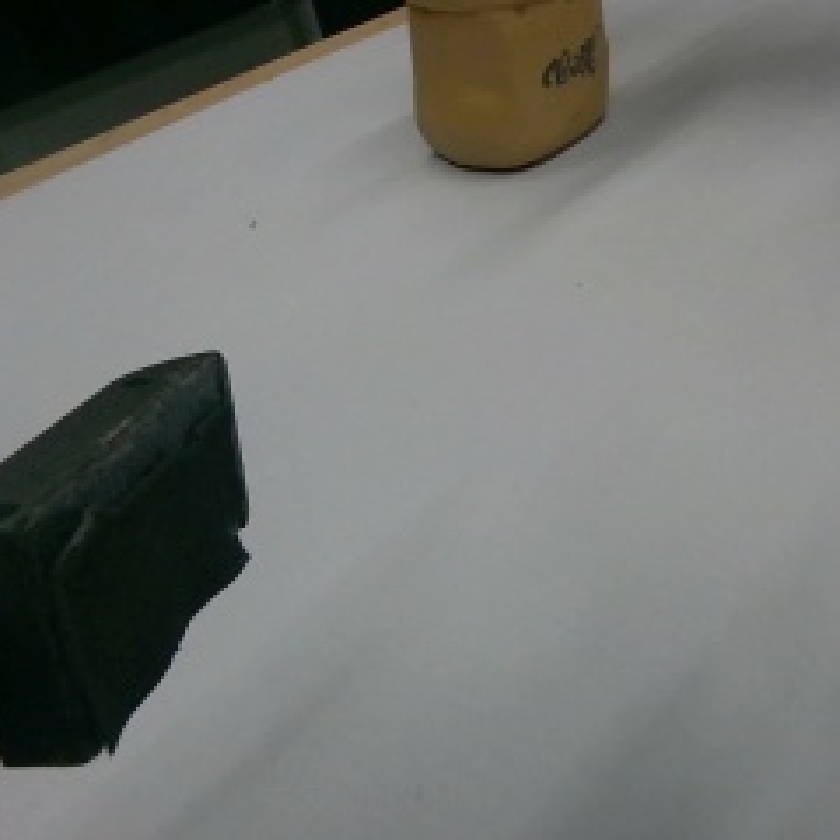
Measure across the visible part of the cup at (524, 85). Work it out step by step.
Real size ≈ 7.8 cm
Edges: (414, 85), (607, 85)
Apparent size = 607 − 414 = 193 px
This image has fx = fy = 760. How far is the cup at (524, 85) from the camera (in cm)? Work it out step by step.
Depth = focal length × real size / apparent size = 760 × 7.8 / 193 = 30.7 cm
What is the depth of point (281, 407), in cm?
21.9
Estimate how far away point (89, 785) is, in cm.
14.4
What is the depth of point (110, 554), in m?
0.072
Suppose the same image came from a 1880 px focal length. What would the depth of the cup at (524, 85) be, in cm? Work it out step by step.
Depth = focal length × real size / apparent size = 1880 × 7.8 / 193 = 76.0 cm
